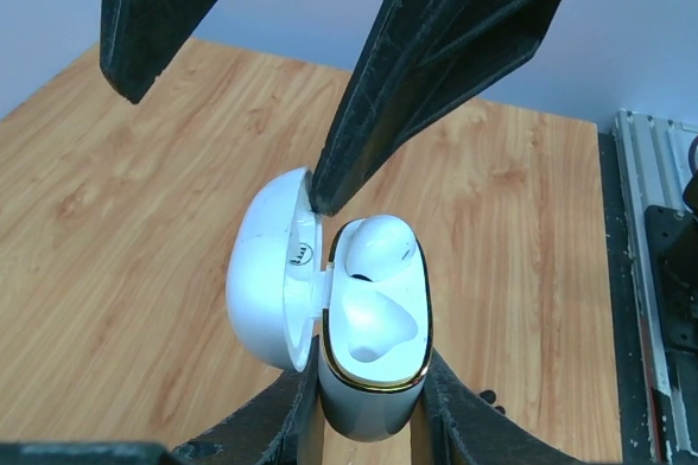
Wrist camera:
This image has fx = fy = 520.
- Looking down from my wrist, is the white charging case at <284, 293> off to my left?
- yes
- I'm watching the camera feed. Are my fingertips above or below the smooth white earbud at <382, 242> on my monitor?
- below
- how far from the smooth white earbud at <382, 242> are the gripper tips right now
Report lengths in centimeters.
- 4.6cm
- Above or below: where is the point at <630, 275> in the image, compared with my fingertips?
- above
